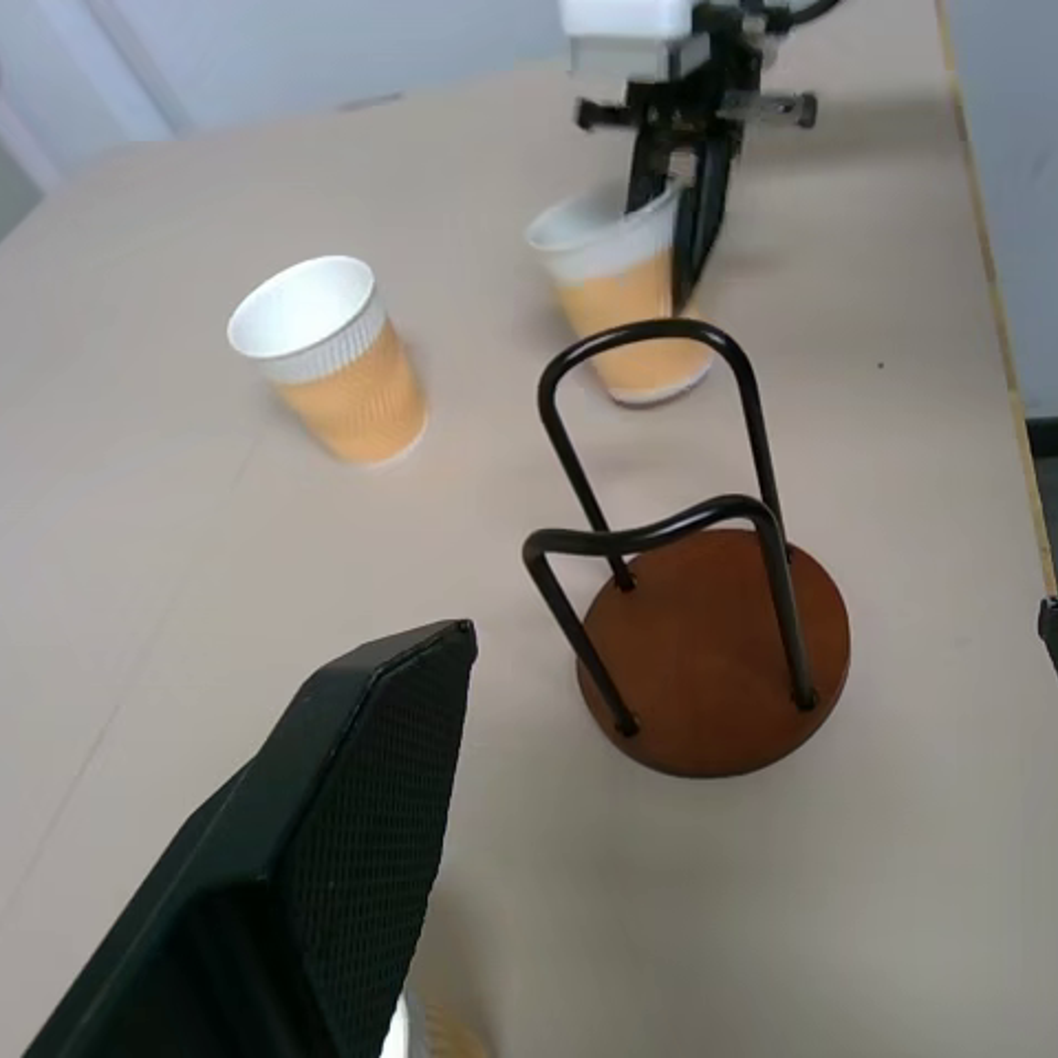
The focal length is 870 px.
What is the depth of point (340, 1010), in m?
0.07
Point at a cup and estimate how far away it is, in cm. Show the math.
Location: (358, 380)
Endpoints: (273, 276), (419, 437)
Span in pixels = sqrt((419 - 273)^2 + (437 - 276)^2) = 217 px
True span: about 10.0 cm
Depth = focal length * true span / span in pixels = 870 * 10.0 / 217 = 40.1 cm
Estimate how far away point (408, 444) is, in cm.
41.6
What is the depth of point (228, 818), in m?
0.06
